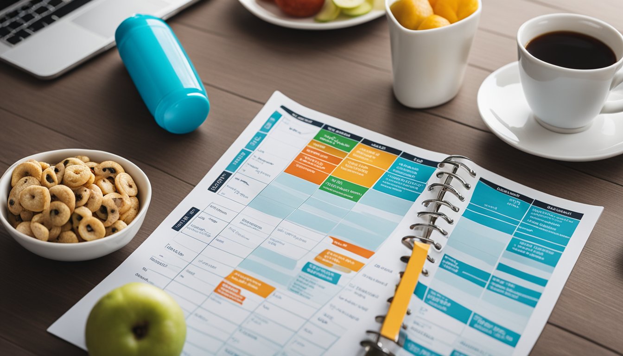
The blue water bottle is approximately 1.9 inches in width.
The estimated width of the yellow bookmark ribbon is 0.4 inches.
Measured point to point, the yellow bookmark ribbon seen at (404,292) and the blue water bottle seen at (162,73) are 10.6 inches apart.
